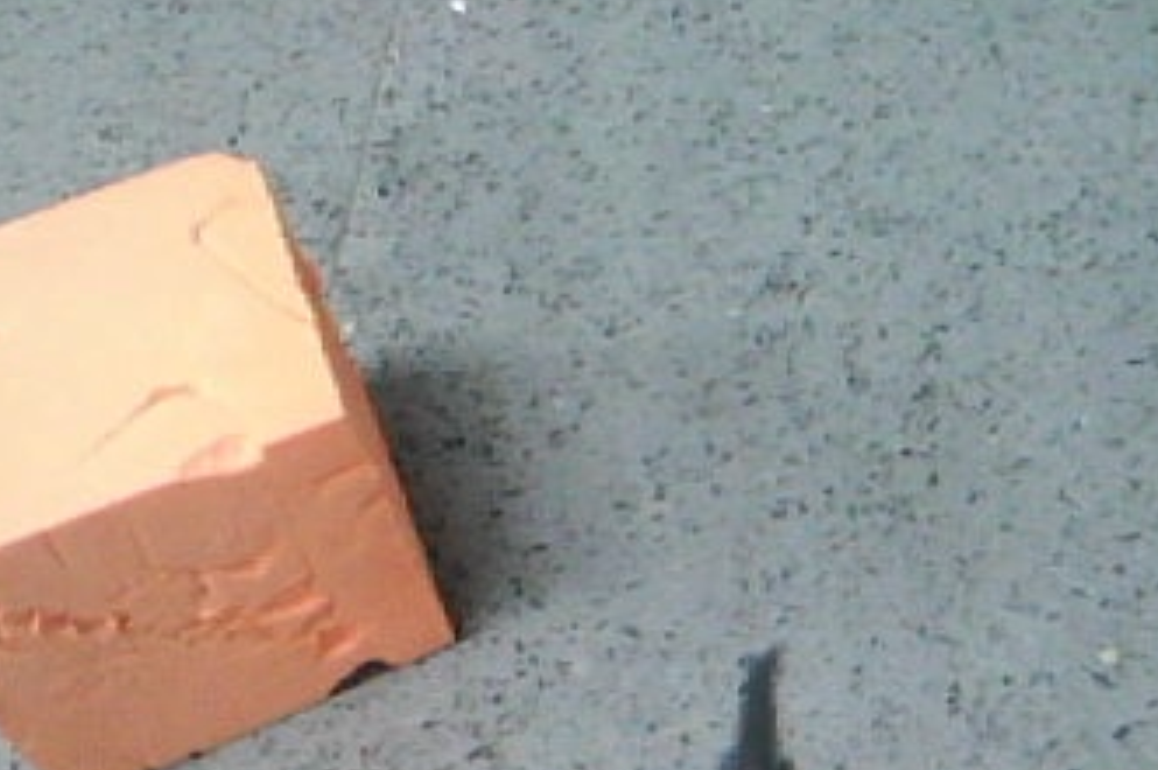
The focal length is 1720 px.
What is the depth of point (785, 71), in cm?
34.1
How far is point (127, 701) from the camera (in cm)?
24.8
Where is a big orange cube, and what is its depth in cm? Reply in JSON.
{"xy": [134, 470], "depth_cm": 22.2}
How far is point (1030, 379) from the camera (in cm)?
28.6
